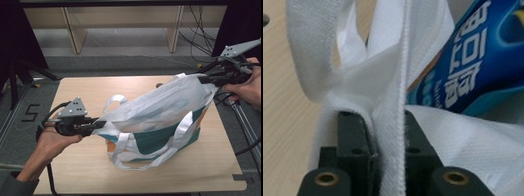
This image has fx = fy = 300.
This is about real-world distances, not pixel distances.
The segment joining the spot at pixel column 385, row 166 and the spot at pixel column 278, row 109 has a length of 35.4 cm.
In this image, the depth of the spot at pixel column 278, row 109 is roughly 40.2 cm.
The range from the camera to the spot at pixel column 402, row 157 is 8.0 cm.
